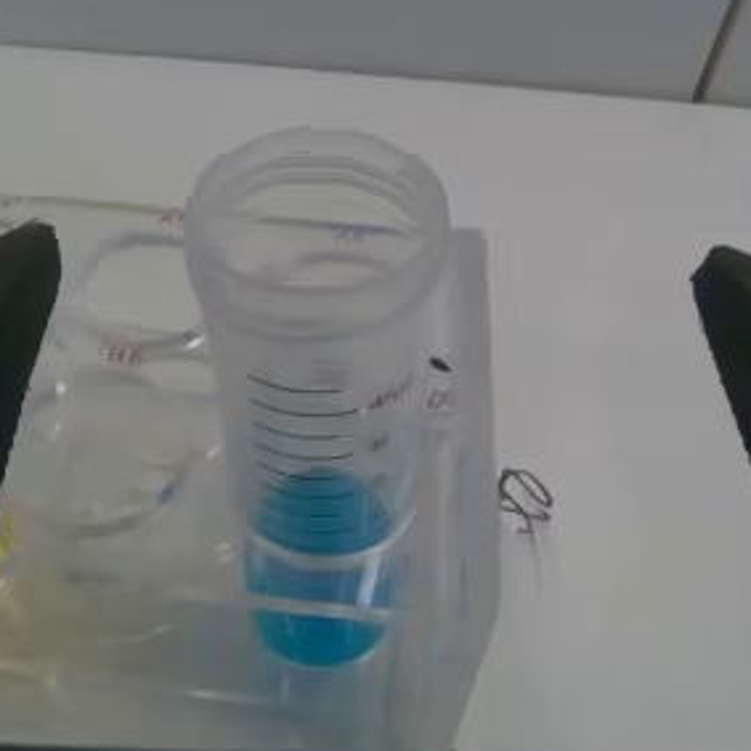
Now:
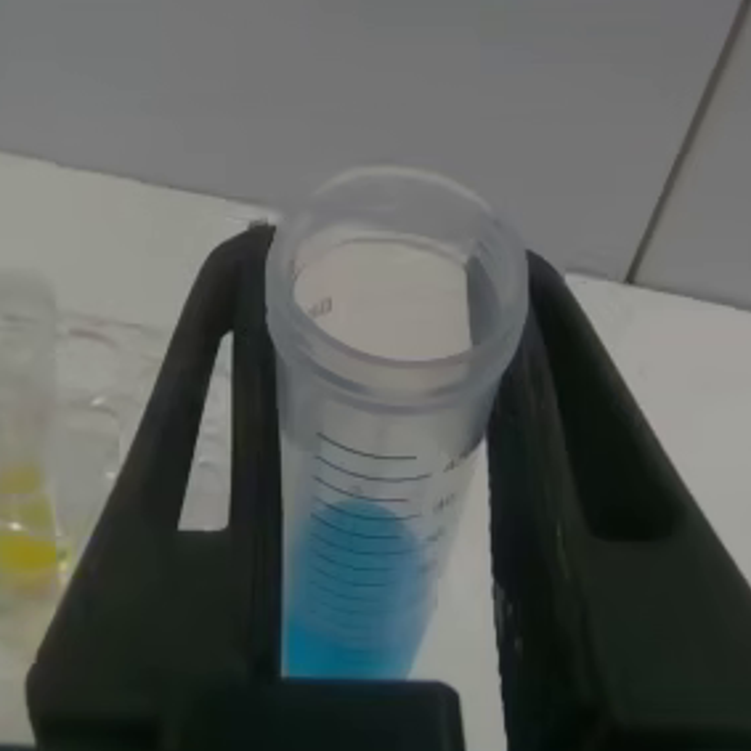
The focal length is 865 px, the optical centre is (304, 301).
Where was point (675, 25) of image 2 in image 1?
out of view
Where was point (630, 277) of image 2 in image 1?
[698, 95]
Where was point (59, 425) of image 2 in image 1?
out of view
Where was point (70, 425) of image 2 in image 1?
out of view
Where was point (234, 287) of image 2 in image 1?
on the gripper
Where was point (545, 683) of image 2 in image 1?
on the gripper
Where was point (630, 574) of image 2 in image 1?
on the gripper
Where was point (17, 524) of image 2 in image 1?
out of view
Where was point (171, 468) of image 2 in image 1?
on the gripper
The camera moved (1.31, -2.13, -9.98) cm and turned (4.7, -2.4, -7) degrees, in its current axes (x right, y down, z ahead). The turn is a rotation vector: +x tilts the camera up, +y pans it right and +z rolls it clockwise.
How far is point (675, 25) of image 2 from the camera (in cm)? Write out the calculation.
In image 1: out of view, so can't triangulate
Estimated depth: about 35.5 cm
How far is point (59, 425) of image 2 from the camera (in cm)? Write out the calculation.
In image 1: out of view, so can't triangulate
Estimated depth: about 32.7 cm
